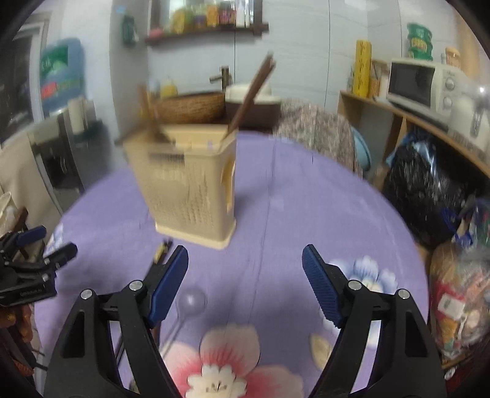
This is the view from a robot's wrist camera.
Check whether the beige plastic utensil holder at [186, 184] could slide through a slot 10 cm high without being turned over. No
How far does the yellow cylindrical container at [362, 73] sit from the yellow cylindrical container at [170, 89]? ~115.0 cm
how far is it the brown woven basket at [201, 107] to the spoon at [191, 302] ~76.4 cm
